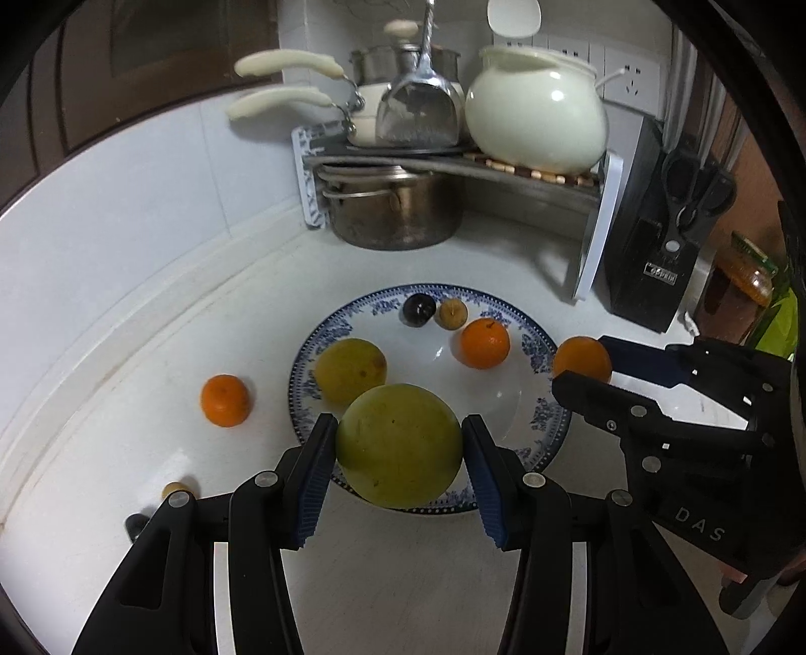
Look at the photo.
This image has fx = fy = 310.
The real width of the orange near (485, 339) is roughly 3.8 cm.
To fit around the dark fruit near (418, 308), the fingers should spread 3.1 cm.
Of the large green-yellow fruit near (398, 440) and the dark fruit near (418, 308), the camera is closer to the large green-yellow fruit.
